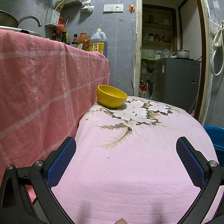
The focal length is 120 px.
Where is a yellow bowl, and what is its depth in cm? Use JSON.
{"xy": [111, 96], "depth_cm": 46.5}
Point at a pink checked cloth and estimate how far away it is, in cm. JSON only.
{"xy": [27, 82], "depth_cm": 14.4}
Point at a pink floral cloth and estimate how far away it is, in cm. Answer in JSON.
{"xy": [134, 159], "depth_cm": 23.6}
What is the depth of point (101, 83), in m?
0.632
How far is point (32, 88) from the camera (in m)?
0.159
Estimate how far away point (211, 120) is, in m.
1.003
